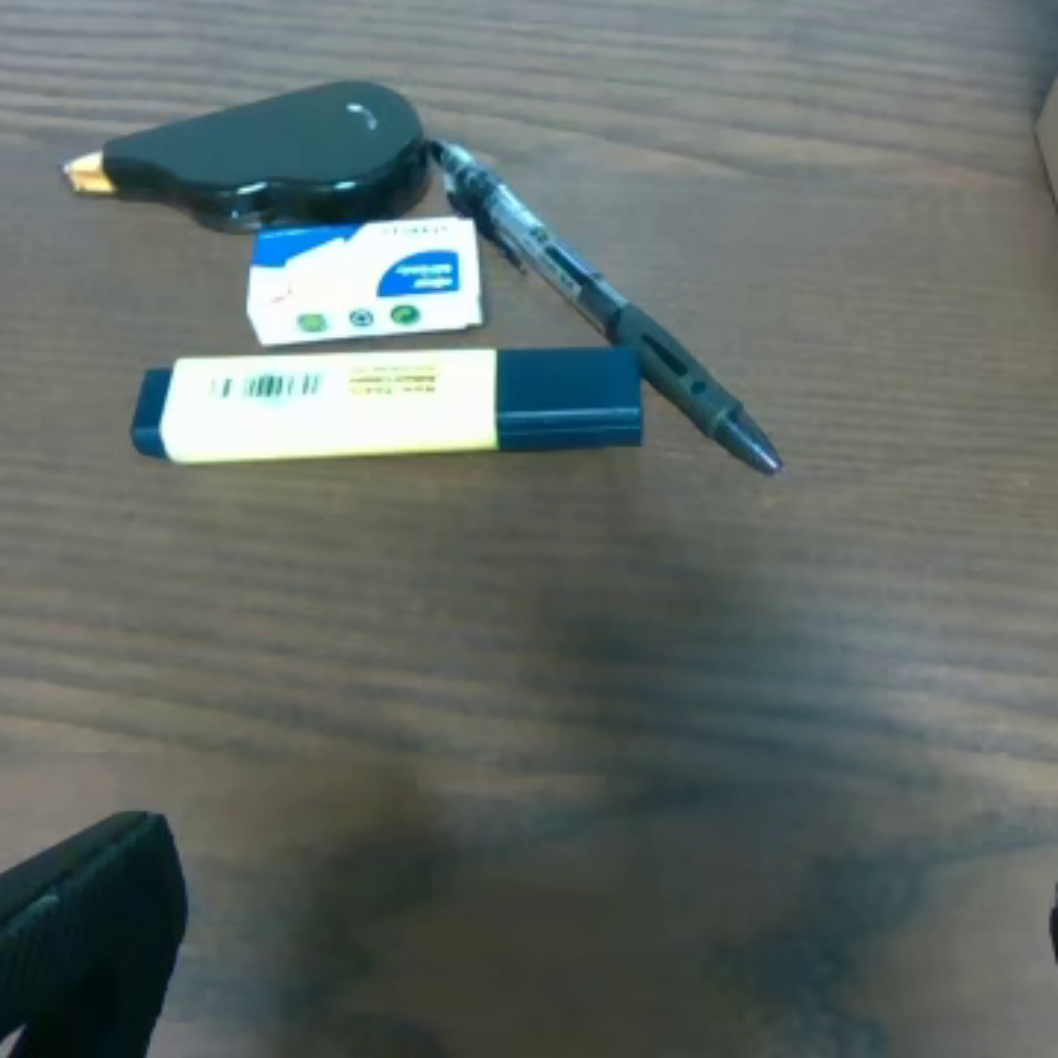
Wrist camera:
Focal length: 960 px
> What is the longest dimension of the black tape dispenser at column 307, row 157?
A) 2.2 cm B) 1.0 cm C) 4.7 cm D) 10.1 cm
D
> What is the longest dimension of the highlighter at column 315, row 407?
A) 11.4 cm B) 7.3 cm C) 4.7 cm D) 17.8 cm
A
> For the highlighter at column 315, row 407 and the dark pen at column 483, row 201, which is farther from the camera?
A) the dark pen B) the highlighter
A
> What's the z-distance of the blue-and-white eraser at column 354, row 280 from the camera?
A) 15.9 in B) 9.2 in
B
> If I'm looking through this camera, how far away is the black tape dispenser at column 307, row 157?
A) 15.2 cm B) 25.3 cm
B
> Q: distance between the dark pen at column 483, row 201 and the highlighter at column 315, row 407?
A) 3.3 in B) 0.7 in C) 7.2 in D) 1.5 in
A
